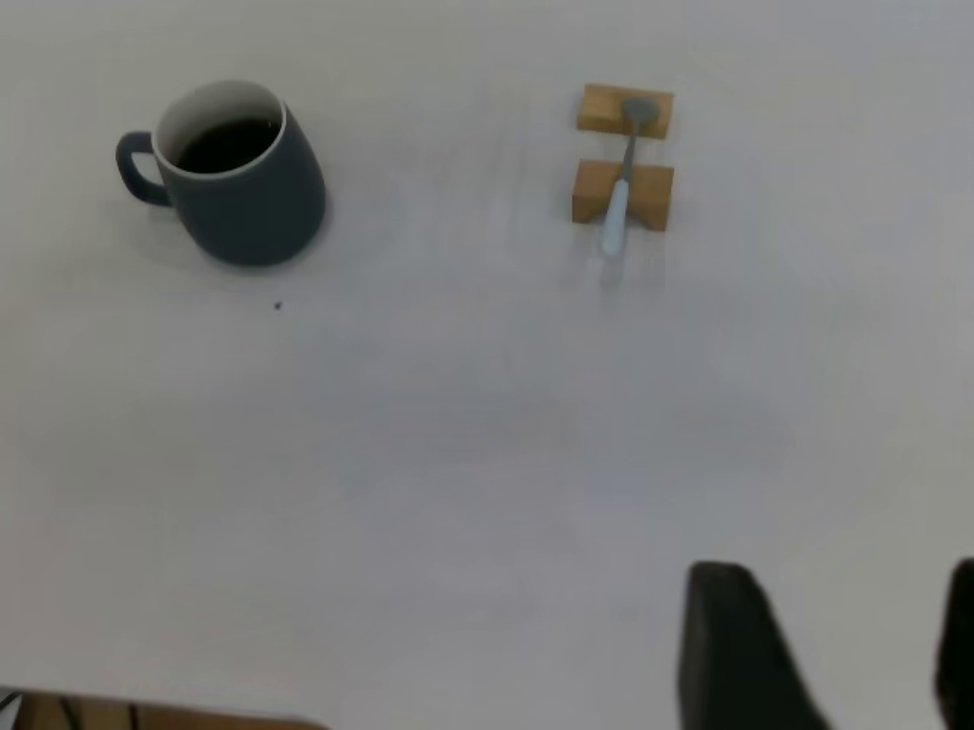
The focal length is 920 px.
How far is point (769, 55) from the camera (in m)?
0.651
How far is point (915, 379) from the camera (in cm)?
53.1
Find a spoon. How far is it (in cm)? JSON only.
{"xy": [641, 113], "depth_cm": 61.4}
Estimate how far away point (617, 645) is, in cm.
47.2
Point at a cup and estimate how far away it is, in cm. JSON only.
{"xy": [251, 213], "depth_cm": 55.6}
